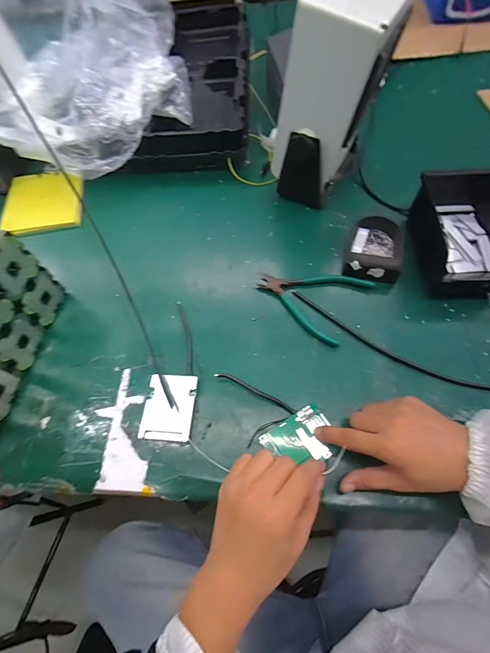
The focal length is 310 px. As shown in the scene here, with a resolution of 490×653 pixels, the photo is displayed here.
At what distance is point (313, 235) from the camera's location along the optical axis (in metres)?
0.50

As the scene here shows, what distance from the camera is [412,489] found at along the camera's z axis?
307 mm

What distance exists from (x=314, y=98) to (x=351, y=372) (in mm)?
343

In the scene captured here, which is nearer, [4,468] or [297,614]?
[4,468]

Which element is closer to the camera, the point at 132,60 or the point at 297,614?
the point at 297,614

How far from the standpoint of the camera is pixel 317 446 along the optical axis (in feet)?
1.16

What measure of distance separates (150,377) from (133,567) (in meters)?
0.32

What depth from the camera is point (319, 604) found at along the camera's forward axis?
44.9 cm

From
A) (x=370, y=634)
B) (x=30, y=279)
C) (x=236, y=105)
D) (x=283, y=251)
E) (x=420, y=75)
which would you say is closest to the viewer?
(x=370, y=634)

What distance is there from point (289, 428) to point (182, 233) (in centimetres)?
36.0

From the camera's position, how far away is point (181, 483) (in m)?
0.35

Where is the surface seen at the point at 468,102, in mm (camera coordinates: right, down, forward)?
(423, -424, 584)

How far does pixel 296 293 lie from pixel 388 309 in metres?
0.13

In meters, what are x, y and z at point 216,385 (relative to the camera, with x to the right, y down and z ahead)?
(-0.037, 0.077, 0.399)

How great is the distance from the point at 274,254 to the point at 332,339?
16.8 cm

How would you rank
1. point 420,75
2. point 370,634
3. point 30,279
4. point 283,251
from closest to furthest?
point 370,634, point 30,279, point 283,251, point 420,75

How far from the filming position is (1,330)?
376mm

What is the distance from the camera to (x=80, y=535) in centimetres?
85.5

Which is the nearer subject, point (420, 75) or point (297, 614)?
point (297, 614)

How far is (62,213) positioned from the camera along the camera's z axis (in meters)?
0.57

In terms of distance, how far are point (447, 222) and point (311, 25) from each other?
30.7 cm

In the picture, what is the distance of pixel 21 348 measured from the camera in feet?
1.34

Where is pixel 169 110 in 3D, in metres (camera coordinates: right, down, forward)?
(-0.132, -0.376, 0.539)
